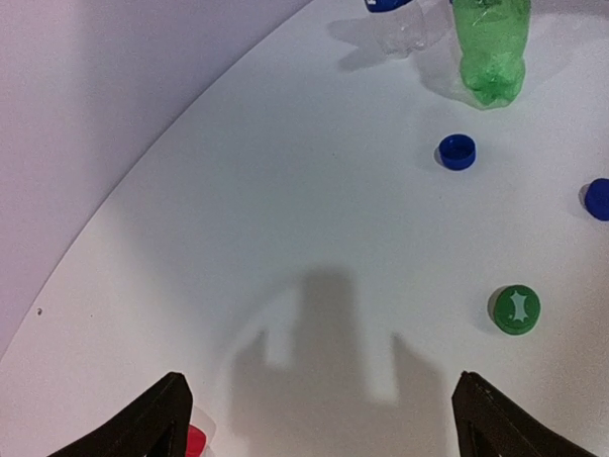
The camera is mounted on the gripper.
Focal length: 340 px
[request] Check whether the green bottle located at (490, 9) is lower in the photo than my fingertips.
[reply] no
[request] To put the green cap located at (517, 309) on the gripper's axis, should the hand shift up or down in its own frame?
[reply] down
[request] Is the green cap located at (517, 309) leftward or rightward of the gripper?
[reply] right
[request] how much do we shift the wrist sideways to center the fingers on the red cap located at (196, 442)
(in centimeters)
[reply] left 8.5 cm
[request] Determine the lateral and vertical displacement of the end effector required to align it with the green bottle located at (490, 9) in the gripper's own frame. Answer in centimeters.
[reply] right 12.6 cm, up 14.4 cm
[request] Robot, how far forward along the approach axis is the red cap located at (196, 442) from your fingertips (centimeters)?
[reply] 4.7 cm
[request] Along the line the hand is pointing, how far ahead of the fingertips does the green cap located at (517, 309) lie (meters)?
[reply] 0.075 m
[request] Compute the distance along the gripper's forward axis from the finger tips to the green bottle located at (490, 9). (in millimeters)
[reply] 189 mm
